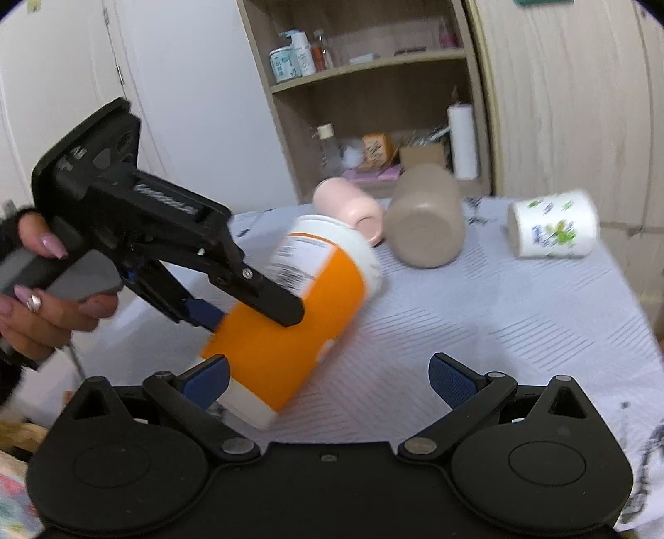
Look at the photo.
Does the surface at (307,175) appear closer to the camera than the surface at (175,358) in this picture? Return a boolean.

false

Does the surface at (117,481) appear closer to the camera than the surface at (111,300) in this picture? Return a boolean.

true

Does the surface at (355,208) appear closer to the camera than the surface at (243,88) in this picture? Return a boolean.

true

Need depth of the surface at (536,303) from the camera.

8.1 in

